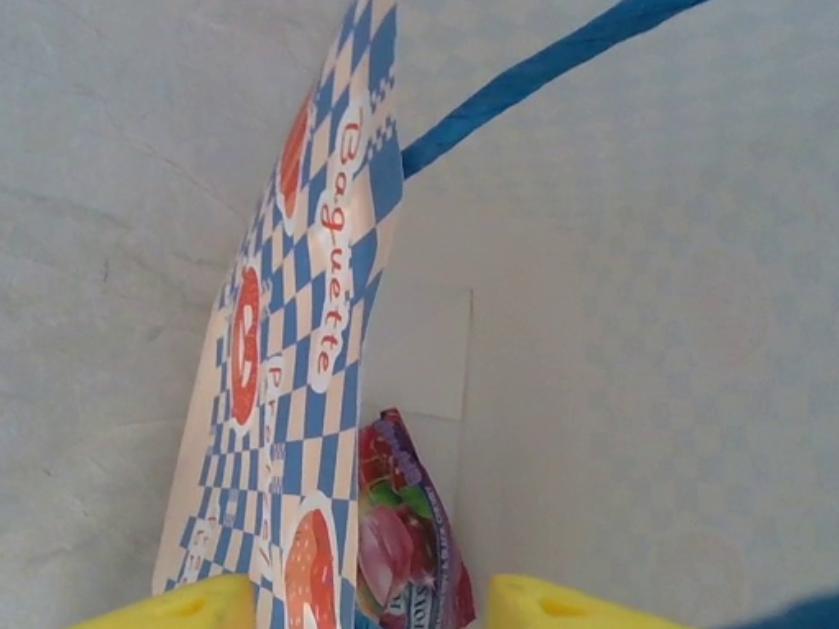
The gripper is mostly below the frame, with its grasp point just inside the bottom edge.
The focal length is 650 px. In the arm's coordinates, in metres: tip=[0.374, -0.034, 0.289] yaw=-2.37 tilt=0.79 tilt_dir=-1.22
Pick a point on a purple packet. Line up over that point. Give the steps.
Purple packet: at (408, 544)
Going straight down, the gripper lands at: (337, 600)
Offset right in the image ≈ 0.117 m
Offset up in the image ≈ 0.005 m
Image right, in the arm's axes = (cos(yaw), sin(yaw)) = (cos(-2.37), sin(-2.37)) = (-0.717, -0.697)
Image up, in the arm's axes = (-sin(yaw), cos(yaw)) = (0.697, -0.717)
Move = offset right * image right + offset up * image up = 0.117 * (-0.717, -0.697) + 0.005 * (0.697, -0.717) = (-0.080, -0.085) m
Target = tip + move = (0.374, -0.034) + (-0.080, -0.085) = (0.294, -0.119) m
Length of the move = sqrt((-0.080)^2 + (-0.085)^2) = 0.117 m
Lined up already (within 0.02 m)? 0.117 >= 0.02, so no
